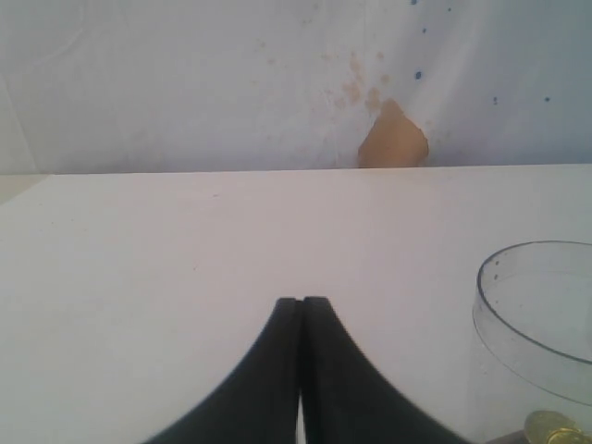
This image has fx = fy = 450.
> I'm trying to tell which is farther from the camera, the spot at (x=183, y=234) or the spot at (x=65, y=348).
the spot at (x=183, y=234)
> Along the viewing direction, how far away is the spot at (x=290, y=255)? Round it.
0.42 m
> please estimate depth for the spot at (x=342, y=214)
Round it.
0.49 m
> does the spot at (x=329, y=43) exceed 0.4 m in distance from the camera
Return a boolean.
true
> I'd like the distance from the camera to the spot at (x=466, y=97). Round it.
0.58 m
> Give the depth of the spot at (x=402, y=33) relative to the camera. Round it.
0.54 m
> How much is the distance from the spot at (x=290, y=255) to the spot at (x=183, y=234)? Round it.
0.12 m
